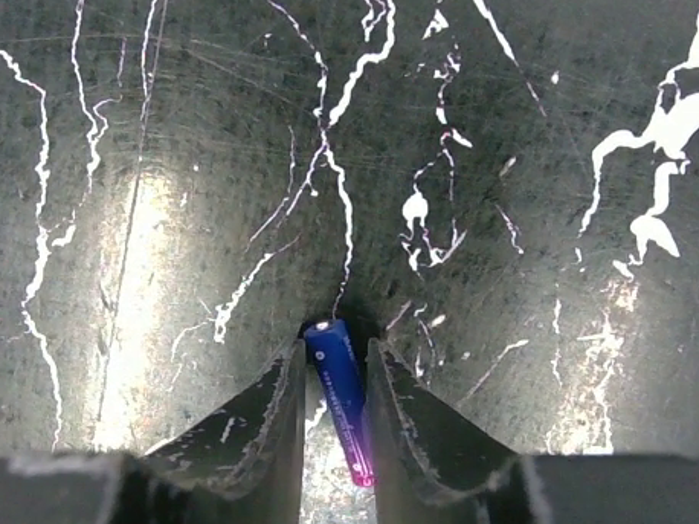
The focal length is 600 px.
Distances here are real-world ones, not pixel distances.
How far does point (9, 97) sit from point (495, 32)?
116 millimetres

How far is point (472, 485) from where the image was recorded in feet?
0.214

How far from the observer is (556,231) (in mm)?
144

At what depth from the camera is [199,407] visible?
0.157 m

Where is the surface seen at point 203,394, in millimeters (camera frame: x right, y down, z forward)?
(-38, 35, 156)

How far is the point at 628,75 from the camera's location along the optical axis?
13.6 cm

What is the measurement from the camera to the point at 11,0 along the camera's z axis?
0.139m

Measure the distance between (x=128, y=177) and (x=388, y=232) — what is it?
0.212 ft

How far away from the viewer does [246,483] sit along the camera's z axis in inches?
2.60

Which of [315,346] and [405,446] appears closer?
[405,446]

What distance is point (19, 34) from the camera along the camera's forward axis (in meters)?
0.140

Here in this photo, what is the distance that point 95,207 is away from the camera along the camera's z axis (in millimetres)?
148

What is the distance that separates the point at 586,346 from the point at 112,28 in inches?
5.41

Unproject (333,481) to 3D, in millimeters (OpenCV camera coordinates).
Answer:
(-4, 59, 160)

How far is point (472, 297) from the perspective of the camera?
0.148 metres

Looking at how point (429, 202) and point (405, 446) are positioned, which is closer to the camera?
point (405, 446)

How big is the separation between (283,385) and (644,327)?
0.306ft

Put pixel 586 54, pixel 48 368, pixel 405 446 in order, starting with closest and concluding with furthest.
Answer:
pixel 405 446 < pixel 586 54 < pixel 48 368

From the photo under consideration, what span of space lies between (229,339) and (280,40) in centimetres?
7.4

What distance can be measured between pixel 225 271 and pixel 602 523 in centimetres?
12.6

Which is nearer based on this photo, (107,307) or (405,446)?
(405,446)

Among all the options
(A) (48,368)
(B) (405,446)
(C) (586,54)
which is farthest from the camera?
(A) (48,368)

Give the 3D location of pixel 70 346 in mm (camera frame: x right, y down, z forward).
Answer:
(-73, 22, 155)
